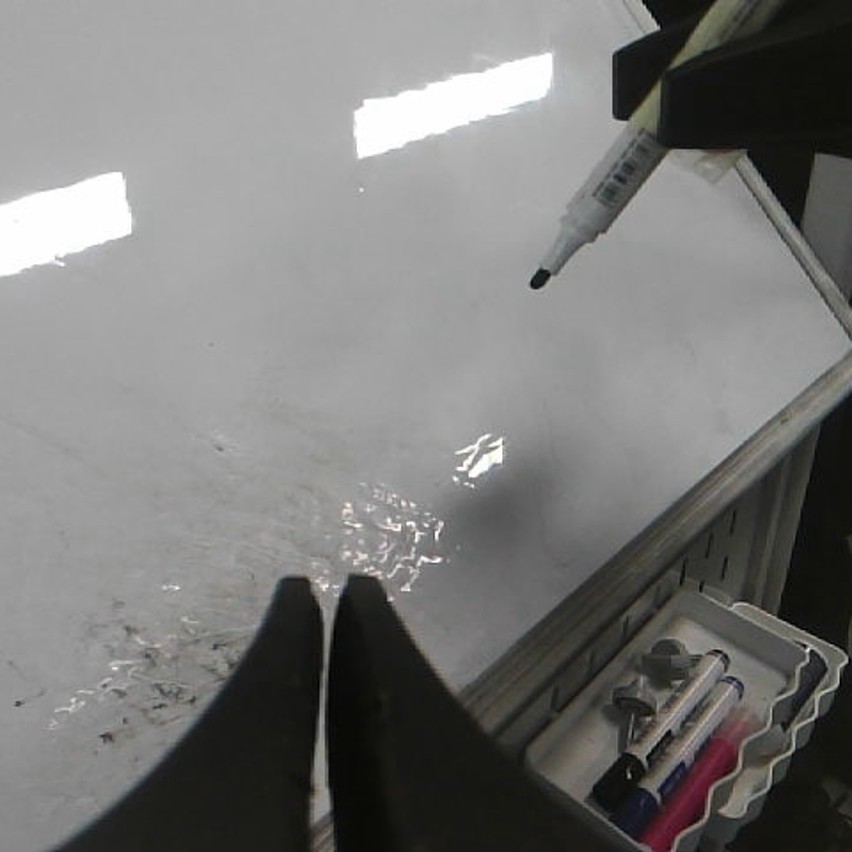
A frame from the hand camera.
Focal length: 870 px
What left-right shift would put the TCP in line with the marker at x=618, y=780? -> Right: 16.3 cm
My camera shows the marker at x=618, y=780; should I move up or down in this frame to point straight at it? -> Down
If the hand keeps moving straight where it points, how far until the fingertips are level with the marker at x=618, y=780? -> About 27.4 cm
